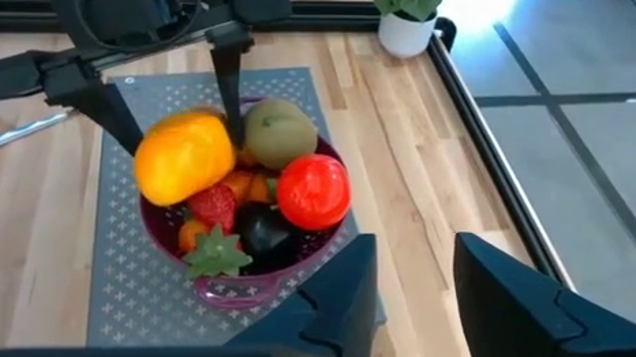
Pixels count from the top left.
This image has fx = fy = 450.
The camera is separated from the purple bowl by 29.2 cm.
The camera is separated from the strawberry by 30.6 cm.
The camera is separated from the red ball by 30.4 cm.
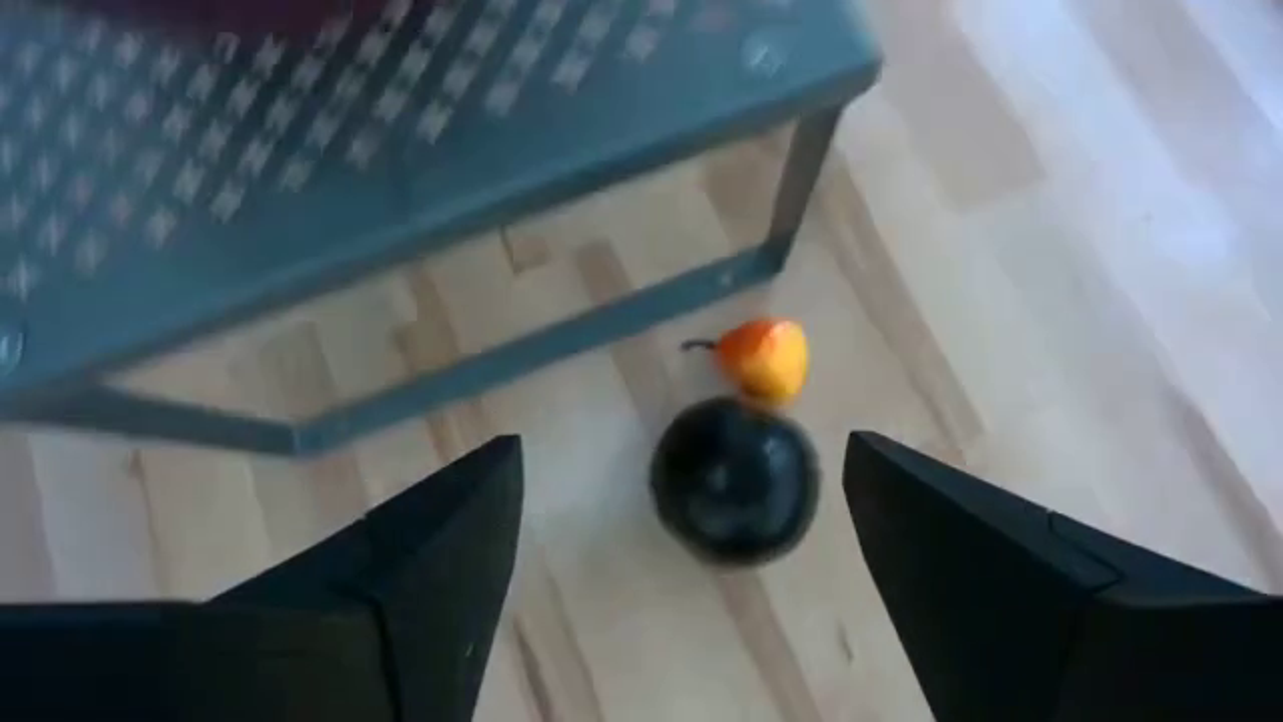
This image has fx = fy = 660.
The camera is separated from the small orange-yellow fruit seen at (762, 359) by 23.2 cm.
The camera is separated from the dark round fruit seen at (732, 478) by 20.6 cm.
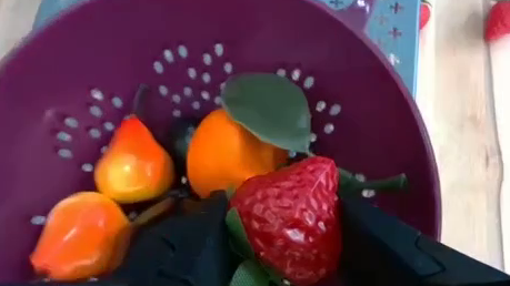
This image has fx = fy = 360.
The camera is separated from the strawberry by 9.0 cm.
